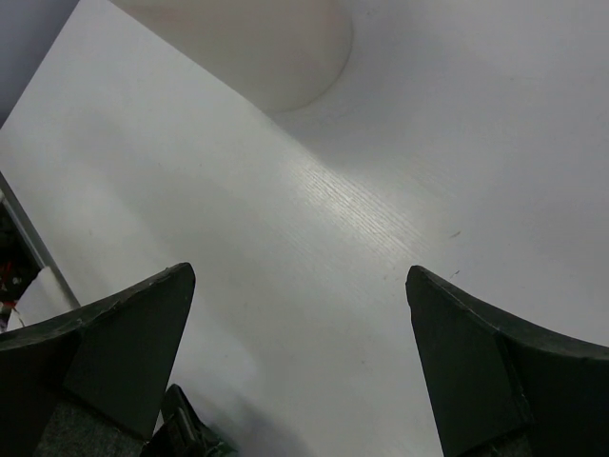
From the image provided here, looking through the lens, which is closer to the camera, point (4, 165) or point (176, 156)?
point (176, 156)

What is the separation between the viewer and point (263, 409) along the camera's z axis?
0.397 m

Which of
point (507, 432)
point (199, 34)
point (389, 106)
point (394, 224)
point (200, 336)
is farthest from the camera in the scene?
point (200, 336)

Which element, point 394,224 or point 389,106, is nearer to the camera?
point 394,224

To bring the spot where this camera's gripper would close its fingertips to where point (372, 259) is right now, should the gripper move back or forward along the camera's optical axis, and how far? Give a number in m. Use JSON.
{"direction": "forward", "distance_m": 0.228}

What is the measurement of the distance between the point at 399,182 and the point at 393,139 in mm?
48

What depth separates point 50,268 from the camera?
1.927ft

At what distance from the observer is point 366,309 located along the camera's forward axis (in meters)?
0.370

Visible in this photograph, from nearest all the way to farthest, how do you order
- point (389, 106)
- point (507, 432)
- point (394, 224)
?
point (507, 432) < point (394, 224) < point (389, 106)

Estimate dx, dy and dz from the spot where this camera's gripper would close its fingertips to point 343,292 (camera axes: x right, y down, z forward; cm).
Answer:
(3.7, 4.9, 23.4)

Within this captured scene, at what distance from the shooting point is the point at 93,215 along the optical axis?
57.0 cm

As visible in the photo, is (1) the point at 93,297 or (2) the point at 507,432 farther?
(1) the point at 93,297

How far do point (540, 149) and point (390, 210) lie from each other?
0.144 metres

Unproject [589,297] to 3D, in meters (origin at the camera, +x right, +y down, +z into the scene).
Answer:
(0.223, 0.058, 0.297)

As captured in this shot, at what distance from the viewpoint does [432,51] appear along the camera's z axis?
0.391m

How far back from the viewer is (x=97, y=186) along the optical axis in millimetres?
580

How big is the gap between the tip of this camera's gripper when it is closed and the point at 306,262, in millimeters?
258

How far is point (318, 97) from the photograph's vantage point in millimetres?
438

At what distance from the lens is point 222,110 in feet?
1.636

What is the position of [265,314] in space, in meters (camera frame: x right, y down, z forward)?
(-0.054, 0.099, 0.416)

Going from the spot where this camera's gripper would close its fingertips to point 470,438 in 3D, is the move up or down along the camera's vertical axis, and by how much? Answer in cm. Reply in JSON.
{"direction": "down", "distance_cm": 3.2}

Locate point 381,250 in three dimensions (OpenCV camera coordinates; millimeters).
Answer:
(68, 25, 375)

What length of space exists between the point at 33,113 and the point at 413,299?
0.832m

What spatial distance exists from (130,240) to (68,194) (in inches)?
7.13

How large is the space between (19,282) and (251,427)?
0.482 metres

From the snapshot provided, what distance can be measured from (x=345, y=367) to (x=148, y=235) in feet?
1.058

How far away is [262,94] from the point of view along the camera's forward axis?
412mm
